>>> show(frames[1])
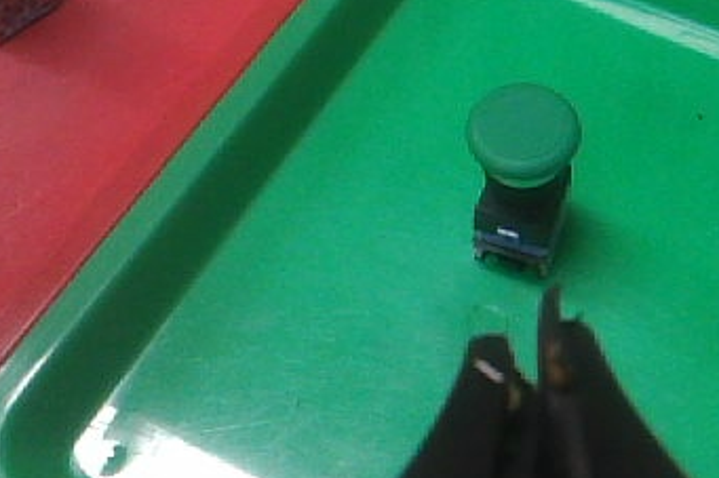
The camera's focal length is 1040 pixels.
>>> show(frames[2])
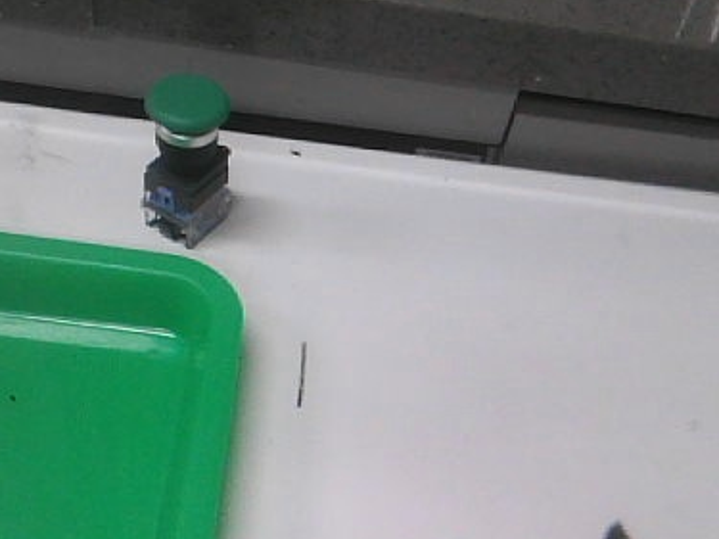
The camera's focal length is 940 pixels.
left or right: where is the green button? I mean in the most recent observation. Left.
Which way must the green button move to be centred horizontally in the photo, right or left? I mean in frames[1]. Left.
